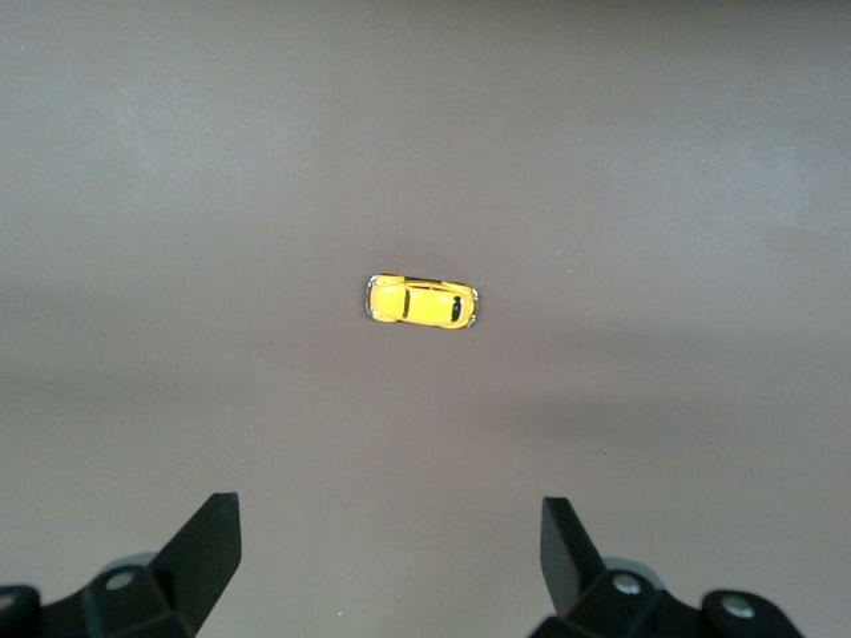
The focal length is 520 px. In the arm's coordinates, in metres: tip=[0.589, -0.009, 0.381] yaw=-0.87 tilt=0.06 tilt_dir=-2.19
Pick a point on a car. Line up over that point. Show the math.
Car: at (420, 302)
Where the gripper would land: (408, 319)
Offset right in the picture ~ 0.012 m
Offset up in the picture ~ 0.017 m
Picture right, in the arm's axes = (cos(yaw), sin(yaw)) = (cos(-0.87), sin(-0.87)) = (0.645, -0.764)
Picture up, in the arm's axes = (-sin(yaw), cos(yaw)) = (0.764, 0.645)
Move = offset right * picture right + offset up * picture up = 0.012 * (0.645, -0.764) + 0.017 * (0.764, 0.645) = (0.021, 0.002) m
Goal = tip + move = (0.589, -0.009) + (0.021, 0.002) = (0.610, -0.007) m
Distance to move = sqrt(0.021**2 + 0.002**2) = 0.021 m
Lined up before moving (within 0.02 m)? 0.021 >= 0.02, so no
